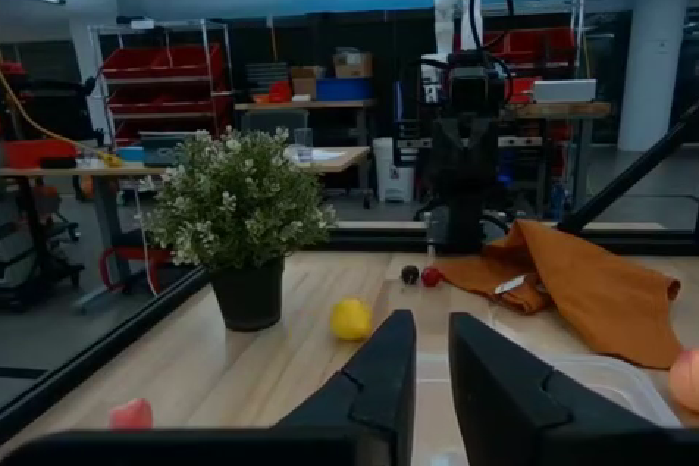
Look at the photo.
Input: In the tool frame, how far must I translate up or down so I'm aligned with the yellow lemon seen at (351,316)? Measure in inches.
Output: The gripper's vertical error to the yellow lemon seen at (351,316), expressed in its own frame, is 6.8 inches down.
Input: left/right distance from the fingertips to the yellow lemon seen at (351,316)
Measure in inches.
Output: Seen from the wrist camera, the yellow lemon seen at (351,316) is offset from the fingertips by 2.0 inches to the left.
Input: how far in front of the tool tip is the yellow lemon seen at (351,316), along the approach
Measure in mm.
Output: Projected onto the approach axis, the distance from the fingertips to the yellow lemon seen at (351,316) comes to 347 millimetres.
